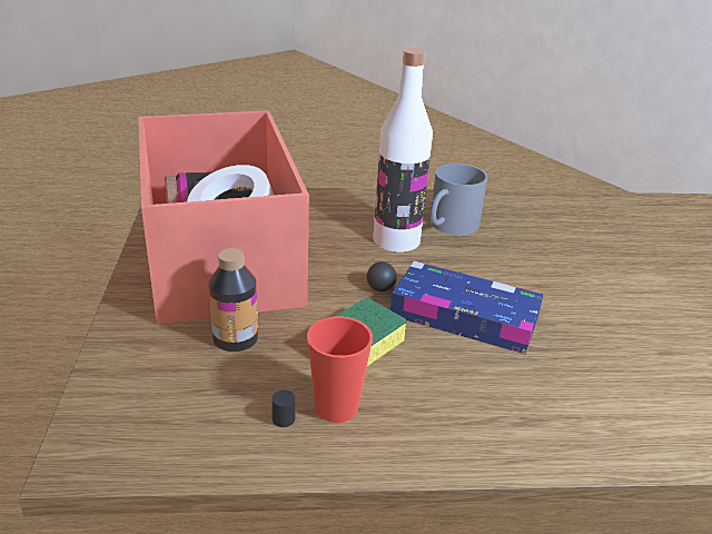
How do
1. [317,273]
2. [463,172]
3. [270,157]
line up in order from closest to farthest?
[317,273] < [270,157] < [463,172]

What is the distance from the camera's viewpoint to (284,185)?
3.275ft

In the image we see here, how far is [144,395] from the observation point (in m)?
0.792

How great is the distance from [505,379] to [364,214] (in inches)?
17.44

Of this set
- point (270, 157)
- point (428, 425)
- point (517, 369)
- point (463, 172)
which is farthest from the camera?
point (463, 172)

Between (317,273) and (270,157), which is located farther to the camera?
(270,157)

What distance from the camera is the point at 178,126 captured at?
1071mm

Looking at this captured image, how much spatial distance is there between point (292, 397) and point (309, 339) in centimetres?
7.4

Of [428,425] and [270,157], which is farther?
[270,157]

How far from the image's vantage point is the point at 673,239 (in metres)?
1.164

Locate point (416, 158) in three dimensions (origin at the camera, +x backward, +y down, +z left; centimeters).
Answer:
(-100.5, -15.7, -8.8)

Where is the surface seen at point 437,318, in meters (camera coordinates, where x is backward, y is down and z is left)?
(-0.914, 0.068, -0.108)

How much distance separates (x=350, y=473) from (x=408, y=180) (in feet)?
1.528

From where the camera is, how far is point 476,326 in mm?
896

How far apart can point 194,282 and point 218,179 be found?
164 millimetres

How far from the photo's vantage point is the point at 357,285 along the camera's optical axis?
3.288 ft

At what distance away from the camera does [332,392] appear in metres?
0.740

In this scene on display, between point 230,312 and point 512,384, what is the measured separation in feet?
1.148

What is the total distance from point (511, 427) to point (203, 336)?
39.5 centimetres

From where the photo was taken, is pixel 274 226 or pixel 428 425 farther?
pixel 274 226

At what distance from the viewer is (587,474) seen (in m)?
0.726

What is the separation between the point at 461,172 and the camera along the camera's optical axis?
3.835ft

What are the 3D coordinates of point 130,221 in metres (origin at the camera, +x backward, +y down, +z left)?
(-2.742, -0.178, 0.889)
